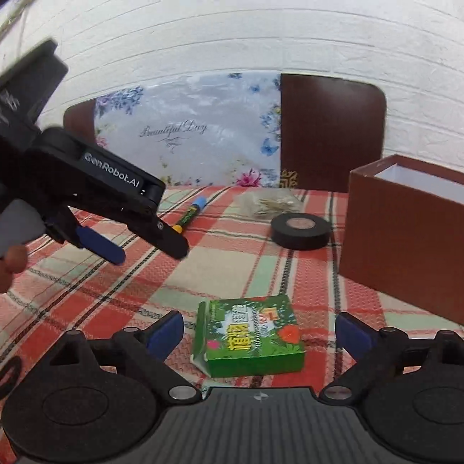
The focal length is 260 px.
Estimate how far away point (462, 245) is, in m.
0.162
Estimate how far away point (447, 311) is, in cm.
18.6
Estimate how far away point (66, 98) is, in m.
0.508
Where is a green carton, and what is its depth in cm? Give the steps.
Pixel: (249, 334)
Endpoints: (193, 341), (301, 333)
Size in the image = √((301 − 193)² + (341 − 333)²) = 108 px
Actual size ≈ 6.9 cm
Distance from the camera = focal length × actual size / size in the image = 260 × 6.9 / 108 = 16.6 cm
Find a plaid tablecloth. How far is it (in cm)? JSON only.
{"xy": [124, 303], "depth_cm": 20.2}
